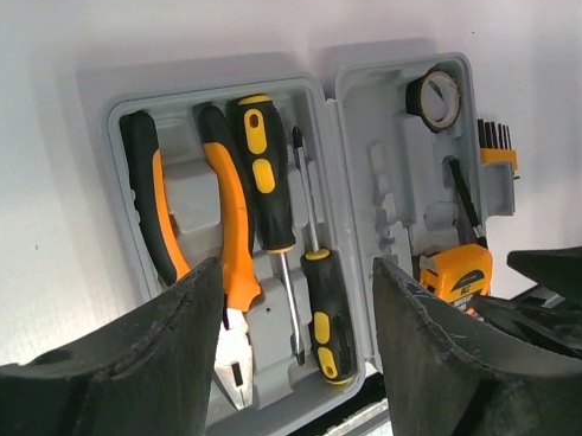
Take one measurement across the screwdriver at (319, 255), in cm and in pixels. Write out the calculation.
Real size ~ 15.4 cm
Edge pixels: (299, 128), (340, 383)
Apparent size = sqrt((340 - 299)**2 + (383 - 128)**2) = 258 px
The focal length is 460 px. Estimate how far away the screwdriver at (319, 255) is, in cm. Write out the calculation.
Depth = focal length * real size / apparent size = 460 * 15.4 / 258 = 27.5 cm
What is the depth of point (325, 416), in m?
0.311
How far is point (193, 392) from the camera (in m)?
0.109
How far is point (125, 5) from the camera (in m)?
0.217
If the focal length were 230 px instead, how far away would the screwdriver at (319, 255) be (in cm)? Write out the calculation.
Depth = focal length * real size / apparent size = 230 * 15.4 / 258 = 13.7 cm
